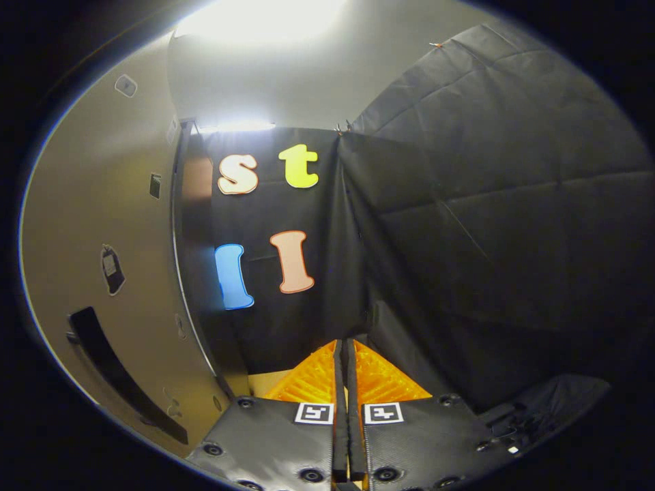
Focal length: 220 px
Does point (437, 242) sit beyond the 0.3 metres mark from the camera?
yep
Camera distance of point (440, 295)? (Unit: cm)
roughly 56.0 centimetres
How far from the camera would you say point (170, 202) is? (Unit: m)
roughly 0.305 metres
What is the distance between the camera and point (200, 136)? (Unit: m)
roughly 0.395 metres
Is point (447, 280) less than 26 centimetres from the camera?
nope
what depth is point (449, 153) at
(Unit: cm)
roughly 45.1 centimetres
